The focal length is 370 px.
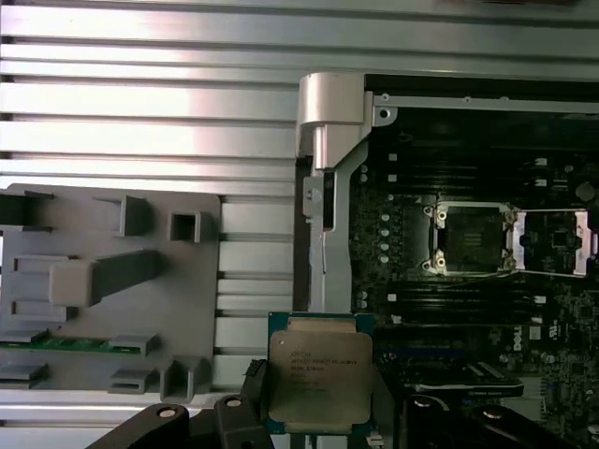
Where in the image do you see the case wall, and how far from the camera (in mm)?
(328, 158), 223 mm

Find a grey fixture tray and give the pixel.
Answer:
(94,281)

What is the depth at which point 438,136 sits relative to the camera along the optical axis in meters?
0.319

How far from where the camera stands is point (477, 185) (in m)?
0.372

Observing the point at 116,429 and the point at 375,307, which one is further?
the point at 375,307

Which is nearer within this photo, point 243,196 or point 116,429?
point 116,429

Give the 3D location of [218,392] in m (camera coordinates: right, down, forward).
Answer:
(-0.084, 0.171, 0.388)

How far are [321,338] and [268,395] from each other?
0.104ft

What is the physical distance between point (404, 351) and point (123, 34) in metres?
0.436

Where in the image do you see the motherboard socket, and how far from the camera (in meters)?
(470, 238), 0.372 meters

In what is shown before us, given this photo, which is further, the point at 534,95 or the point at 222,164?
the point at 222,164

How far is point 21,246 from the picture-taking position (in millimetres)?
375

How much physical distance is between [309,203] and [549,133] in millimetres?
211

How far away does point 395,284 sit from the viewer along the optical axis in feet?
1.216

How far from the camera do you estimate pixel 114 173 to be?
38.5 cm

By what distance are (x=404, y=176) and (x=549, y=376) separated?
0.836ft

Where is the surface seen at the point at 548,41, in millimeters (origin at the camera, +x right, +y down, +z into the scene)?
(271, -204, 397)

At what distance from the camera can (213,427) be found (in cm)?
10.2

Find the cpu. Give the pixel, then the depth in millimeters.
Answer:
(318,373), 153 millimeters

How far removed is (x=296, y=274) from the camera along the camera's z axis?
0.372 m

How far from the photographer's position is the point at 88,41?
383mm
